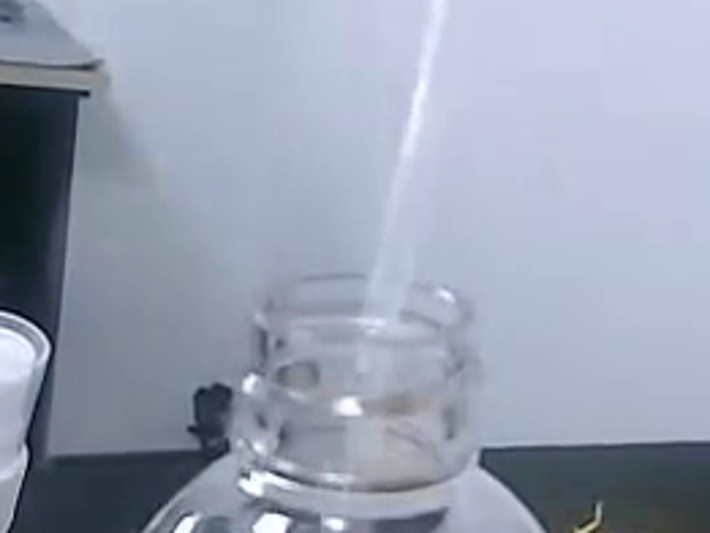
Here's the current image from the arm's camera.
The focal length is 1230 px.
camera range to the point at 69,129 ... 1.60m
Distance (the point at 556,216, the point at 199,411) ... 0.85m
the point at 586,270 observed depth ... 1.09m
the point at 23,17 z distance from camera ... 1.67m
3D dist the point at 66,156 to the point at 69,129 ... 0.04m
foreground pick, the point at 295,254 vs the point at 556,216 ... the point at 556,216
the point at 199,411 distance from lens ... 1.82m
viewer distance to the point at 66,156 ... 1.61m
